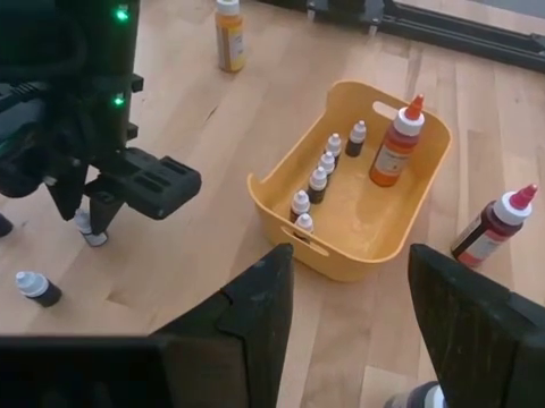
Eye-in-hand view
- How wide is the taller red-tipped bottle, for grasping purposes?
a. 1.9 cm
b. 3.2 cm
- b
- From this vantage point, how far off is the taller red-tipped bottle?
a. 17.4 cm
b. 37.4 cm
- b
